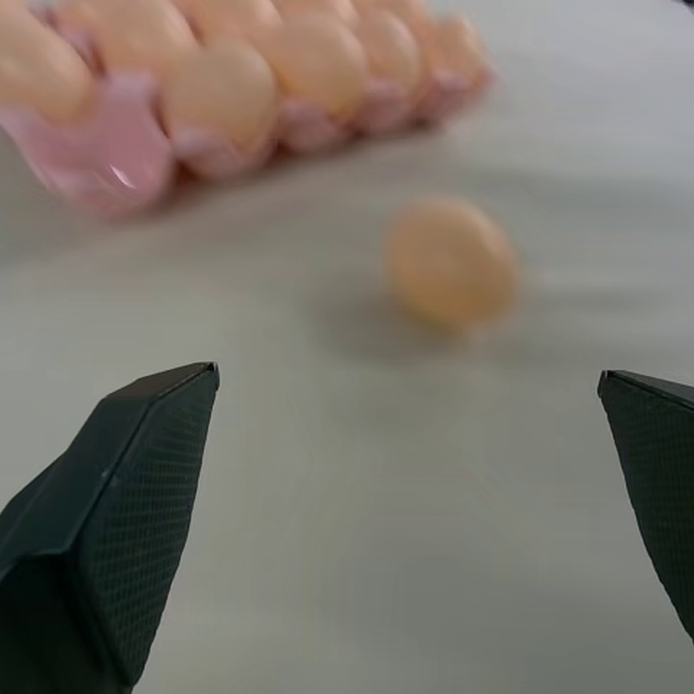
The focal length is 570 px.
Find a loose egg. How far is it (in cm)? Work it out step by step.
Location: (453, 263)
Edges: (396, 217), (503, 313)
Apparent size = √((503 − 396)² + (313 − 217)²) = 144 px
True size ≈ 5.0 cm
Depth = focal length × true size ÷ apparent size = 570 × 5.0 ÷ 144 = 19.8 cm
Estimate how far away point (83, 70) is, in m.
0.212
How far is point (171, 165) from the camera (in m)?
0.207
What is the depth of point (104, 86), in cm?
20.9
